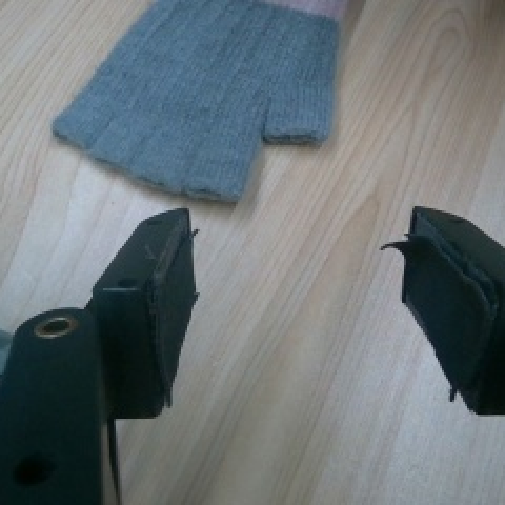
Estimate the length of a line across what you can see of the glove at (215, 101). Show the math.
Physical span ≈ 11.7 cm
Edges: (72, 101), (333, 101)
Span in pixels = 333 − 72 = 261 px
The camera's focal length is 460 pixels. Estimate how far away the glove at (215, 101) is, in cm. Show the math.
Depth = focal length × physical span ÷ span in pixels = 460 × 11.7 ÷ 261 = 20.6 cm
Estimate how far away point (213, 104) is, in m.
0.202
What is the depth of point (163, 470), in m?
0.156
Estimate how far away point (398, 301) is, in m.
0.179
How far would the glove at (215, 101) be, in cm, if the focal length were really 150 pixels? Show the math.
Depth = focal length × physical span ÷ span in pixels = 150 × 11.7 ÷ 261 = 6.7 cm
